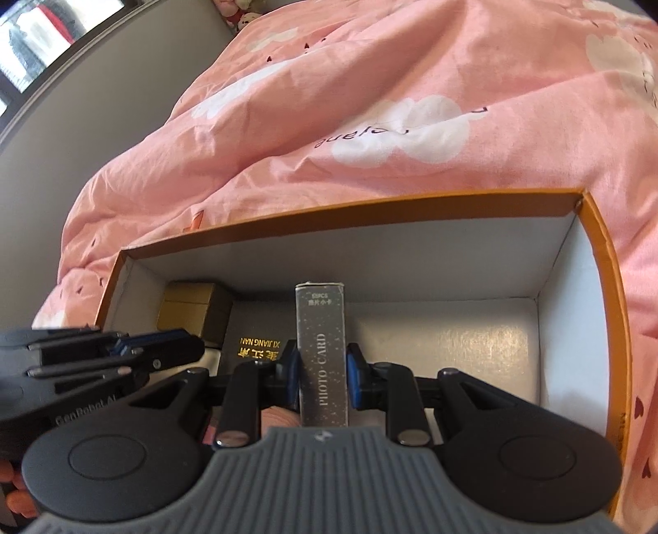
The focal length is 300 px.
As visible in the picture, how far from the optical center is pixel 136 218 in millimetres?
363

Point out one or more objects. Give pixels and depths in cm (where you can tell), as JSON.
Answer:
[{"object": "upright photo card box", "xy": [323, 353], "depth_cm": 13.2}, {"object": "orange-rimmed box", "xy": [605, 263]}]

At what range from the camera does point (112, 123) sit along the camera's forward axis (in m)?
0.983

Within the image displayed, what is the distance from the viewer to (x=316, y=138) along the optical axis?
0.299 m

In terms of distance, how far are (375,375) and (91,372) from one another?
0.416 feet

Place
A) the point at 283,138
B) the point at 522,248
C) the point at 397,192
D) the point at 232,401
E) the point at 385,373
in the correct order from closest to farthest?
the point at 232,401 < the point at 385,373 < the point at 522,248 < the point at 397,192 < the point at 283,138

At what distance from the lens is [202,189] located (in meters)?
0.333

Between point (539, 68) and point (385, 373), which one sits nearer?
point (385, 373)

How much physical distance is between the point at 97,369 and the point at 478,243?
0.193 metres

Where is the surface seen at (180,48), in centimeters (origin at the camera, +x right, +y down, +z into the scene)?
(-74.1, -119.2, 114.2)

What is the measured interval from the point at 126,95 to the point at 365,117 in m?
1.350

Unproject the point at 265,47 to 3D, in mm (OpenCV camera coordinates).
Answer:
(-121, -483, 504)

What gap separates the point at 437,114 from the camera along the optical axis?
0.739 ft

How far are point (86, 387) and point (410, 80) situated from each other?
33.8 centimetres

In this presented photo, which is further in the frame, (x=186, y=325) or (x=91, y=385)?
(x=186, y=325)

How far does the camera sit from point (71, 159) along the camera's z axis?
2.832ft

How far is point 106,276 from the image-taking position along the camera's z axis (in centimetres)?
31.9

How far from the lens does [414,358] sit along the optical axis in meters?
0.198
